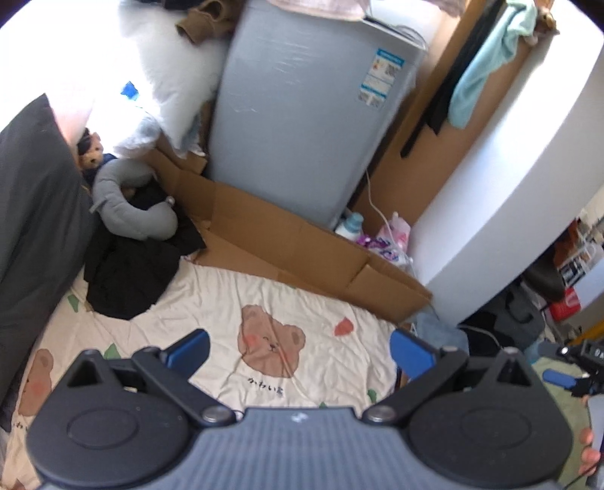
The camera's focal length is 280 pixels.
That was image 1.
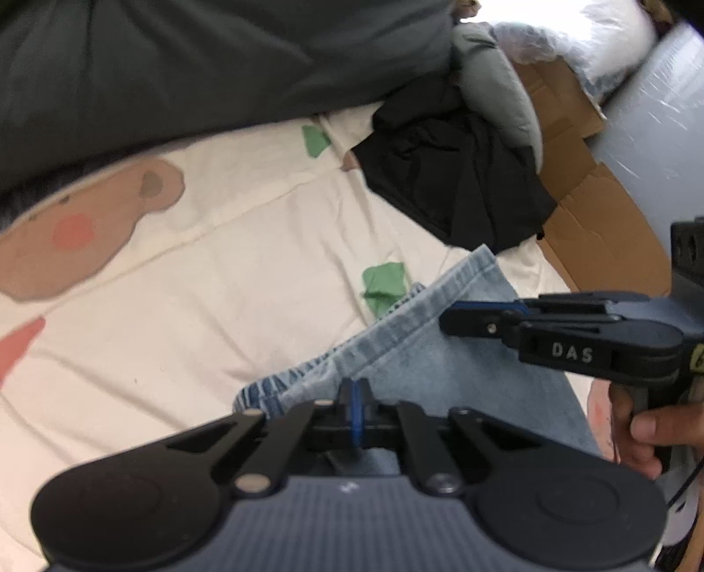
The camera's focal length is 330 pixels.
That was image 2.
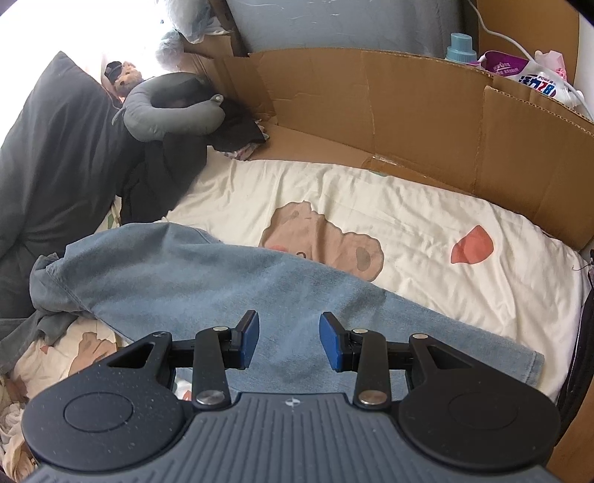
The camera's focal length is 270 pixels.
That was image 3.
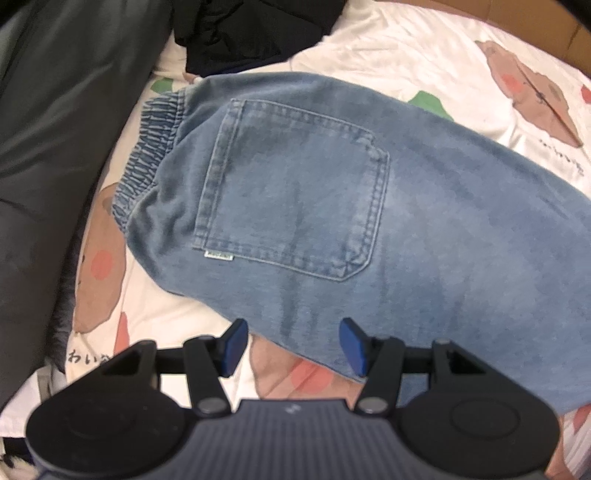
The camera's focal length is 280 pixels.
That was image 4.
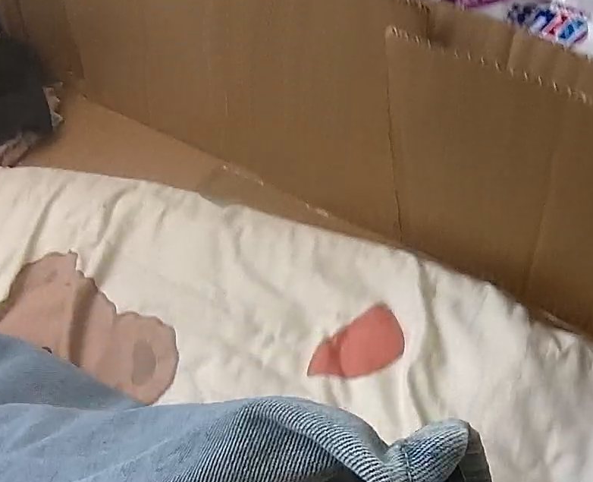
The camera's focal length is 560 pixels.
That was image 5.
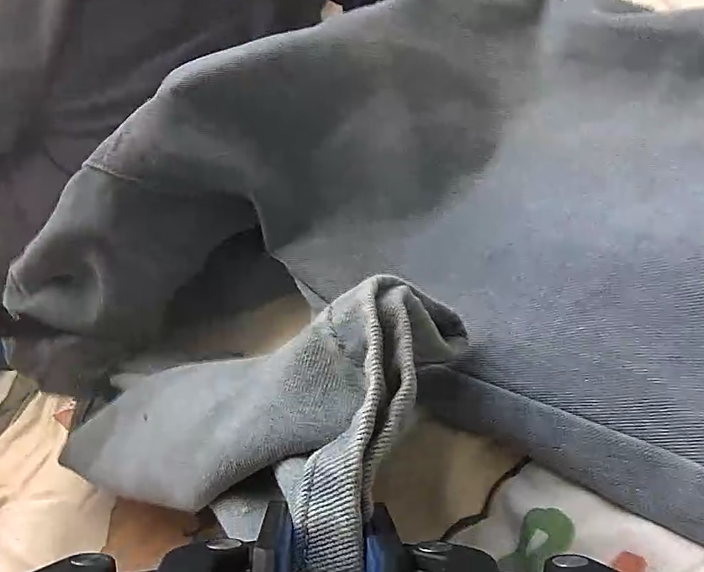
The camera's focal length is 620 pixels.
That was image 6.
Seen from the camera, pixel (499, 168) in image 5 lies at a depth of thirty-four centimetres.
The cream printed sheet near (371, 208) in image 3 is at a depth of forty-two centimetres.
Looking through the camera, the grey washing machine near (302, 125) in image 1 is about sixty-four centimetres away.
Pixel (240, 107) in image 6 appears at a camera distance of thirty-three centimetres.
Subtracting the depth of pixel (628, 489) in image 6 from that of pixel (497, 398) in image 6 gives five centimetres.
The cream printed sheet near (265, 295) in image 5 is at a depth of forty-five centimetres.
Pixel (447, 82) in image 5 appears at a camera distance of thirty-two centimetres.
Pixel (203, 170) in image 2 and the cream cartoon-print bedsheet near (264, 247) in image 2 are ten centimetres apart.
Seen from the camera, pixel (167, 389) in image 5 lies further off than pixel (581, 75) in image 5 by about nine centimetres.
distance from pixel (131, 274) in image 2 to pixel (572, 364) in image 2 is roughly twenty-six centimetres
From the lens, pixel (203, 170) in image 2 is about twenty-five centimetres away.
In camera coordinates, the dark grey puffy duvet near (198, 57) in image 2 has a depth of nineteen centimetres.
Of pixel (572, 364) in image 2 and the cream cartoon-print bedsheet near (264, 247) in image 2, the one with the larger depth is the cream cartoon-print bedsheet near (264, 247) in image 2.
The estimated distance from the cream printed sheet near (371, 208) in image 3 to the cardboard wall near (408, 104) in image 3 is nineteen centimetres.
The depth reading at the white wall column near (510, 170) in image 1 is fifty-three centimetres.
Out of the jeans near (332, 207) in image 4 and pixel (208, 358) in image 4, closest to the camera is pixel (208, 358) in image 4.
